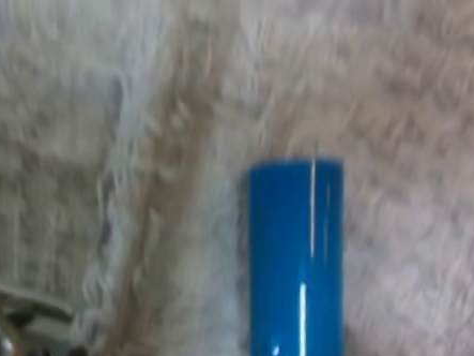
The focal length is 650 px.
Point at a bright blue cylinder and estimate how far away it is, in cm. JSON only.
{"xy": [295, 195], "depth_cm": 12.1}
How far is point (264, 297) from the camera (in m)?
0.125
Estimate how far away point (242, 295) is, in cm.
13.7
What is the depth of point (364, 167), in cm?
13.4
